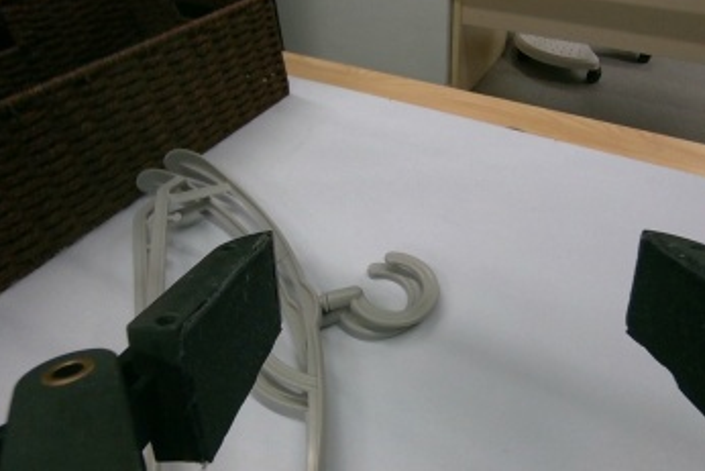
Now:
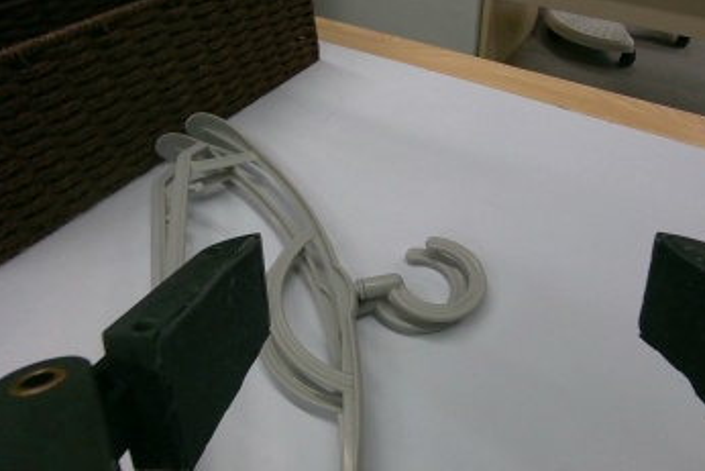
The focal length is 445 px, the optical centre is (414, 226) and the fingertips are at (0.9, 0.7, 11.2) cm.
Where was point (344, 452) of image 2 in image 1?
[309, 445]
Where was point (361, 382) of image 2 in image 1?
[325, 382]
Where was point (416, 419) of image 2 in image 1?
[375, 412]
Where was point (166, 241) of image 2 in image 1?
[147, 268]
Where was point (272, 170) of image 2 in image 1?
[245, 198]
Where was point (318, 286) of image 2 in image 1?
[287, 301]
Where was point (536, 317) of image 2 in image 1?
[485, 318]
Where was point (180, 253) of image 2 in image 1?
[160, 280]
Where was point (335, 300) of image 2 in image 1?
[302, 313]
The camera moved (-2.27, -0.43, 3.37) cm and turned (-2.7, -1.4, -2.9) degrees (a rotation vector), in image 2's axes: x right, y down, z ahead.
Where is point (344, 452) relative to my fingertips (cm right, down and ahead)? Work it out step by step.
Same point in image 1: (309, 445)
Lens distortion: small
Without the rotation = (309, 445) rotated by (2.7, 1.4, 2.9) degrees = (312, 413)
Parallax in y = 413 - 452 = -39 px
Pixels from centre = 413 - 226 = 187 px
Depth = (focal length * move down - pixels from centre * move ahead) / parallax = (445 * (-0.43) - 187 * 3.37) / (-39) = (-191.35 - 630.19) / (-39) = -821.54 / (-39) = 21.1 cm
Right of the camera = (x - centre x) * depth / focal length = (344 - 414) * 21.1 / 445 = -3.3 cm
Down from the camera = (y - centre y) * depth / focal length = (452 - 226) * 21.1 / 445 = 10.7 cm
Offset = (right, down, depth) - fingertips = (-3.3, 10.7, 21.1) - (0.9, 0.7, 11.2) = (-4.2, 10.0, 9.9) cm
Between the fingers? no
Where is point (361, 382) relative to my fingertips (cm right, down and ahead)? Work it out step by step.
Same point in image 1: (325, 382)
Lens distortion: small
Without the rotation = (325, 382) rotated by (2.7, 1.4, 2.9) degrees = (330, 354)
Parallax in x = 330 - 361 = -31 px
Pixels from centre = 330 - 414 = -84 px
Depth = (focal length * move right - pixels from centre * move ahead) / parallax = (445 * (-2.27) - (-84) * 3.37) / (-31) = (-1010.15 - (-283.08)) / (-31) = -727.07 / (-31) = 23.5 cm
Right of the camera = (x - centre x) * depth / focal length = (361 - 414) * 23.5 / 445 = -2.8 cm
Down from the camera = (y - centre y) * depth / focal length = (382 - 226) * 23.5 / 445 = 8.2 cm
Offset = (right, down, depth) - fingertips = (-2.8, 8.2, 23.5) - (0.9, 0.7, 11.2) = (-3.7, 7.5, 12.3) cm
Between the fingers? no
